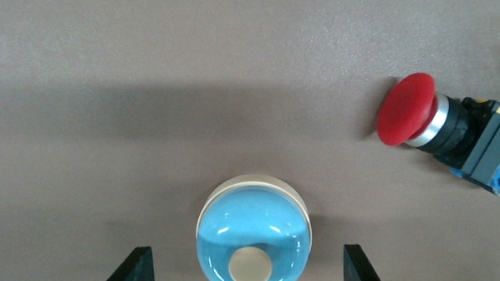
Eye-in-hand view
Which way, left or right in the camera view, would the red mushroom button located at (419, 111) need to slide to close the horizontal gap with the bell?
left
To pan the camera from the bell toward the red mushroom button located at (419, 111), which way should it turn, left or right?
right
Ranking the objects by how close they appear to the image's bottom edge, closest first, does the red mushroom button located at (419, 111) rank above the bell?
no
If y counts upward from the bottom of the image, does min(y of the red mushroom button located at (419, 111), y of the bell) equal the y of the red mushroom button located at (419, 111)?
no
